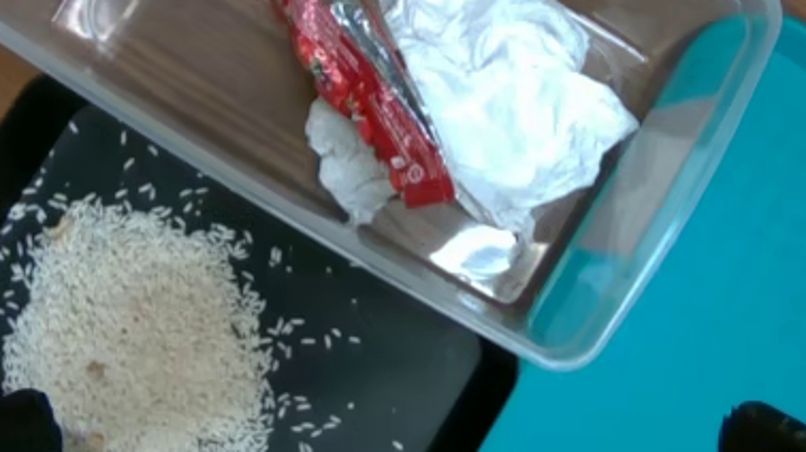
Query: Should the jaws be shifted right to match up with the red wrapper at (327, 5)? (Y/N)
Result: N.
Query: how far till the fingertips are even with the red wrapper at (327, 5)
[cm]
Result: Roughly 25.7 cm ahead of the tips.
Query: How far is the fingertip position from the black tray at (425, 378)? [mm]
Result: About 276 mm straight-line.
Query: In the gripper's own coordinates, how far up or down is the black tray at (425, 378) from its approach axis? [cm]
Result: It's 17.8 cm down in the gripper's frame.
